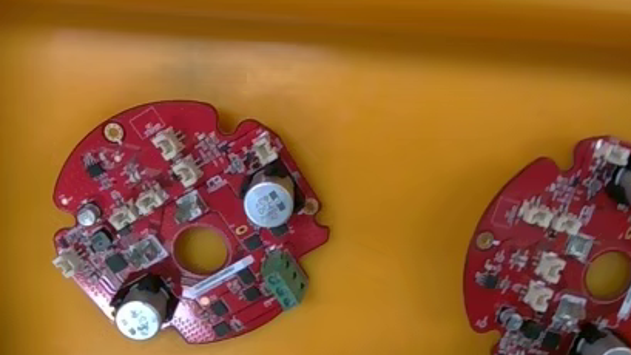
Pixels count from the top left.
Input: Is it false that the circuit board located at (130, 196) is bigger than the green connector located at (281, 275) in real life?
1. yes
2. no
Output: 2
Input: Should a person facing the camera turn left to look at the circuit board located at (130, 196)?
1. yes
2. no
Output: 2
